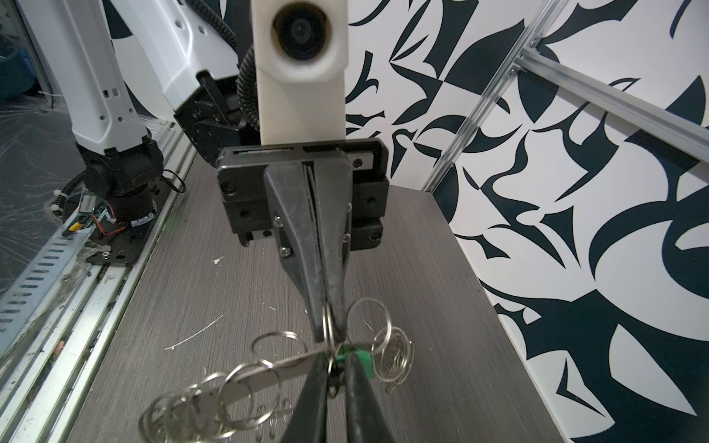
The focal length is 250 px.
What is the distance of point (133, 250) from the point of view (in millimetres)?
394

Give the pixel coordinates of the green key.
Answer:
(365, 362)

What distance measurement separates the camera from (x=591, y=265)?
455 mm

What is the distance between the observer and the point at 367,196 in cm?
16.2

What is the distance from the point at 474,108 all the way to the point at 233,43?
0.701 meters

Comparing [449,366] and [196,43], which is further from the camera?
[449,366]

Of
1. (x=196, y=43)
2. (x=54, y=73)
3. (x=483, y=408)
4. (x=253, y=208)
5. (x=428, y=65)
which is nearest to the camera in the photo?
(x=253, y=208)

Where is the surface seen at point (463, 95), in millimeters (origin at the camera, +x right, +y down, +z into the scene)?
(348, -336, 689)

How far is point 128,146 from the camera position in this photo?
1.118 feet

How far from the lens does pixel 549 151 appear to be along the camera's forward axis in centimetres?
54.2

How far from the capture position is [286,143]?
0.468 ft

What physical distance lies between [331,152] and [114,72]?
0.334 meters

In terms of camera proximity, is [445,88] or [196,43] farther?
[445,88]

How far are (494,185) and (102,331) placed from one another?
0.828 meters

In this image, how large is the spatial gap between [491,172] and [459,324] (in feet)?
1.289

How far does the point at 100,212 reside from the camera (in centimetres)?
39.9

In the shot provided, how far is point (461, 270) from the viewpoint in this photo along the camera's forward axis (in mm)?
636

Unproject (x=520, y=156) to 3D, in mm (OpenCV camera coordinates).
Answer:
(441, -153, 601)
